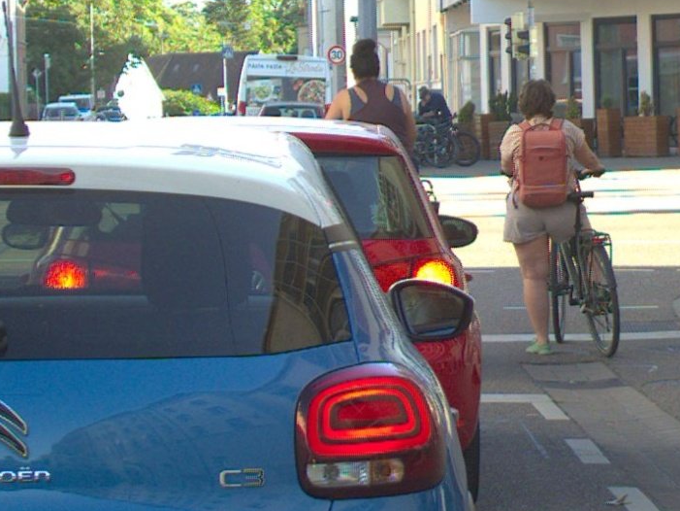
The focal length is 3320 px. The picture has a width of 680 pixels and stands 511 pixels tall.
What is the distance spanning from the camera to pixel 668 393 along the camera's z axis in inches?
703

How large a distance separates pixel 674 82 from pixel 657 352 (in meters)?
52.0

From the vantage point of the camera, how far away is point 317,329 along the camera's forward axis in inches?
230

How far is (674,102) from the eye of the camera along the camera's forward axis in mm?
67618

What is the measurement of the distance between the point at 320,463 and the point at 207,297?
0.37 metres

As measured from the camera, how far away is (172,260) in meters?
5.77

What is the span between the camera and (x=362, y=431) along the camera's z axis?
568 cm

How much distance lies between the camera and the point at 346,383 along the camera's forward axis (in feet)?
19.1

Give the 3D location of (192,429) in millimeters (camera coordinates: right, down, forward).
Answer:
(-250, 293, 5676)

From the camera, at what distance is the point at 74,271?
225 inches

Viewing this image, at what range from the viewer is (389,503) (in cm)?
579

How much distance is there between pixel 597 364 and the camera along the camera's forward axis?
19.9 m

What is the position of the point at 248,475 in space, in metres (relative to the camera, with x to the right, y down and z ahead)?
(-0.15, 0.37, 5.69)

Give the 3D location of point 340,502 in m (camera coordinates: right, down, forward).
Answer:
(0.00, 0.42, 5.78)
